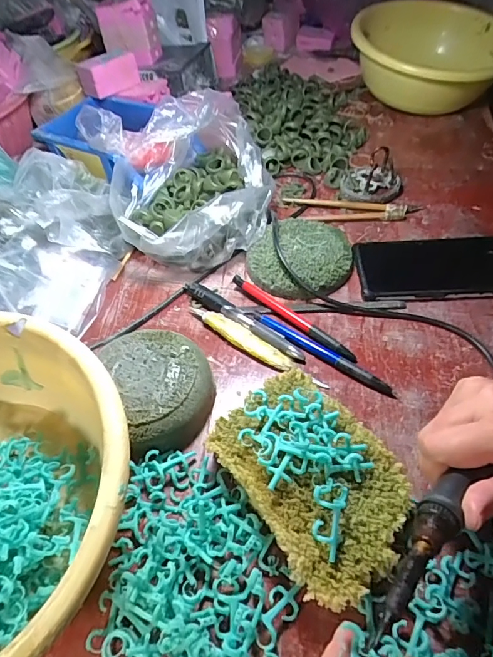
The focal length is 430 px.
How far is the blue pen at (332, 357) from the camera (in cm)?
37.5
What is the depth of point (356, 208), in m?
0.493
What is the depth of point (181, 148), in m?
0.422
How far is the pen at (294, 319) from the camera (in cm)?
40.1
